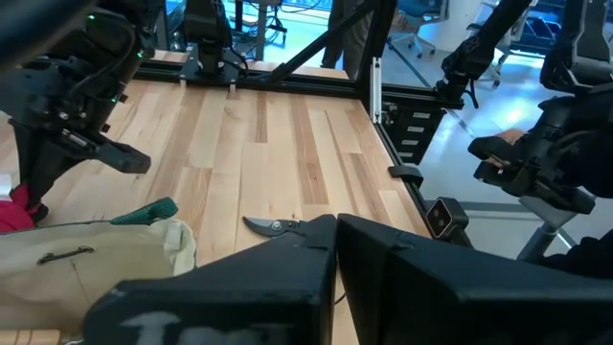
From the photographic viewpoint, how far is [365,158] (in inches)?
23.03

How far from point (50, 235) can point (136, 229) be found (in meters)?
0.056

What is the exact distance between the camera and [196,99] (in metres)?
0.655

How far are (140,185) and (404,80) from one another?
3228mm

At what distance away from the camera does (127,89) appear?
0.641m

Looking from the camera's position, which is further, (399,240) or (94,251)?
(94,251)

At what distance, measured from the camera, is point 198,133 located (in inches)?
22.06

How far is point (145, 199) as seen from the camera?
423 millimetres

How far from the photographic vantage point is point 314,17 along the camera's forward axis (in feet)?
11.762

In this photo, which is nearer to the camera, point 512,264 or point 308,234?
point 512,264

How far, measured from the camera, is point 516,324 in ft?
0.134

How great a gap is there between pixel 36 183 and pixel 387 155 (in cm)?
52.5

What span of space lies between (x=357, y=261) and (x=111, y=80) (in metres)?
0.326

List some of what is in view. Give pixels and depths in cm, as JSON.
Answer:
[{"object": "bag", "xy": [86, 254], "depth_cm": 22.9}]

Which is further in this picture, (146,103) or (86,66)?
(146,103)

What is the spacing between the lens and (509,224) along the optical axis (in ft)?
5.996

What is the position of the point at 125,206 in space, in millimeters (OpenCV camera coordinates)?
(-242, 41, 409)

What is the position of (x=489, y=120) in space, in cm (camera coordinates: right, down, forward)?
(175.3, -53.5, 298.0)
